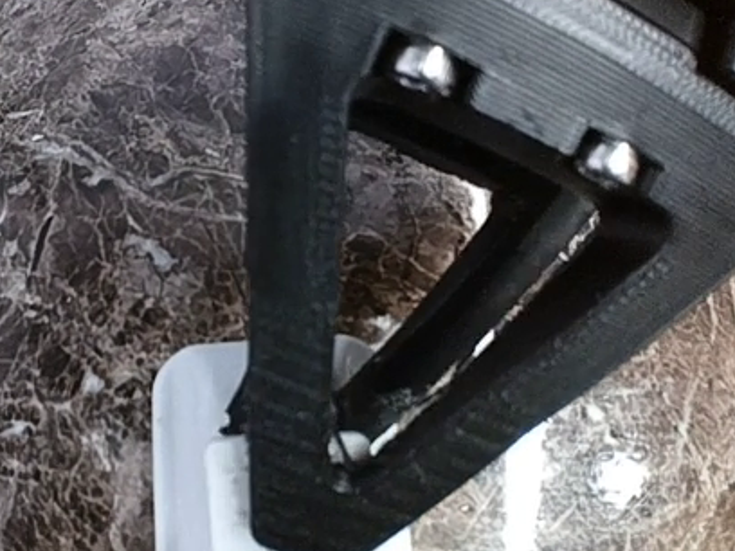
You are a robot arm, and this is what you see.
Give an estimate of the distance between the surface at [85, 276] and the surface at [604, 252]. No need to be exact. -> 125mm
Need the farther of the surface at [85, 276] and the surface at [604, 252] from the camera. -> the surface at [85, 276]
Is it the surface at [458, 418] or the surface at [483, 298] that's closer to the camera? -> the surface at [458, 418]
Depth to the surface at [296, 197], please. No need to be exact. -> 62mm
Estimate the real-world distance between the surface at [296, 197] and the surface at [665, 416]. No need to be exact. -> 128mm
